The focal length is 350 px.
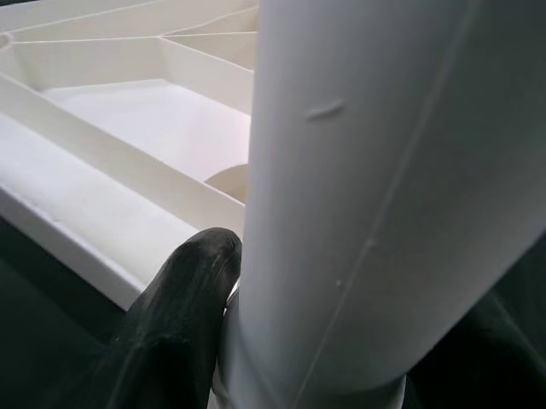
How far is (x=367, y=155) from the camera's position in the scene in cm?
4.4

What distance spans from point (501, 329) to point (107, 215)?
6.33 inches

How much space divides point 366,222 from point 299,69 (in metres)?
0.022

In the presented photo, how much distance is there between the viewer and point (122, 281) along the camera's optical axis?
0.138 m

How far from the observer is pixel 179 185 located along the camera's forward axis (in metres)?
0.158

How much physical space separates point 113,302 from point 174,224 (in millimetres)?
43

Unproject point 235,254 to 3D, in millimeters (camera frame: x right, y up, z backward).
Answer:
(-9, -13, -80)

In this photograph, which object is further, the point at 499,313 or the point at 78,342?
the point at 78,342

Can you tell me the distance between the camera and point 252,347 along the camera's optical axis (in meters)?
0.060

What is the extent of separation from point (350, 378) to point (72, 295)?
140 millimetres

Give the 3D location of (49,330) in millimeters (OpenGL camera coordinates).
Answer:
(-92, -54, -141)

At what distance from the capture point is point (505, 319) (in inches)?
2.40

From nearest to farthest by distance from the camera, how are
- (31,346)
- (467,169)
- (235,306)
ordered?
1. (467,169)
2. (235,306)
3. (31,346)

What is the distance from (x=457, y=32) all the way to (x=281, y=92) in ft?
0.071

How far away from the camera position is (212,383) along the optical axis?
70 mm

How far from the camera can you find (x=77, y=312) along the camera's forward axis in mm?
147

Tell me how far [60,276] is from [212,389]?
120 millimetres

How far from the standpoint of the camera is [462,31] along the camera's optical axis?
0.119ft

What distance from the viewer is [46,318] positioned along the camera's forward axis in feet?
0.473

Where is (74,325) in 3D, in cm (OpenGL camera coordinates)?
(-8.3, -5.3, -14.3)

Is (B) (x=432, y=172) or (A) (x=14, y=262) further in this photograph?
(A) (x=14, y=262)

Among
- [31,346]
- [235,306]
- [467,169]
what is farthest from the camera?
[31,346]
